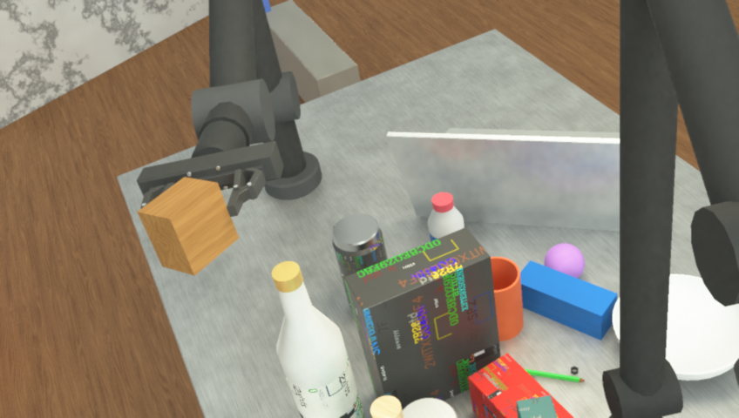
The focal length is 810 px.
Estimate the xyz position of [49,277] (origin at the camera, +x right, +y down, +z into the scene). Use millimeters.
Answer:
(-967, 207, 2460)

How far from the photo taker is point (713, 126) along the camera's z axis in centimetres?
49.8

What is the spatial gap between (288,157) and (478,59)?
517mm

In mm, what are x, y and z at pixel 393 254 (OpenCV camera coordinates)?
(38, 72, 1288)

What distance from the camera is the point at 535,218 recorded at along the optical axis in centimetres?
126.2

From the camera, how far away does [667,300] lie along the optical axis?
791 millimetres

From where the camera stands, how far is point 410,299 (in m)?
0.927

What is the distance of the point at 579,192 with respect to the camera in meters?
1.175

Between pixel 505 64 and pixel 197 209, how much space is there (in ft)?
3.328

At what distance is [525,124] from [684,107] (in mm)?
978

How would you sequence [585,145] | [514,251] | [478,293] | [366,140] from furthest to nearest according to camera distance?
1. [366,140]
2. [514,251]
3. [585,145]
4. [478,293]

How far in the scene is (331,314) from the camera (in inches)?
47.68

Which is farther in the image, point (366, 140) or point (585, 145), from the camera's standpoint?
point (366, 140)

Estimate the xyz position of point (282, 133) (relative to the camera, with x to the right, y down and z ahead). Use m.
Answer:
(-0.146, -0.127, 1.374)

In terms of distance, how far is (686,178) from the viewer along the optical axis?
51.51 inches

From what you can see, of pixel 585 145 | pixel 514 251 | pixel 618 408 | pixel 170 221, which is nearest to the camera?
pixel 170 221

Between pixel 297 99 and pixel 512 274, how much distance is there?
49.9 centimetres

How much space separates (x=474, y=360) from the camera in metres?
1.036

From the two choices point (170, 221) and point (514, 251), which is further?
point (514, 251)

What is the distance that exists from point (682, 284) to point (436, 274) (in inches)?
15.14

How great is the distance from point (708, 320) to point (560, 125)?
1.657 ft

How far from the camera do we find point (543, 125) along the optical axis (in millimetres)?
1480
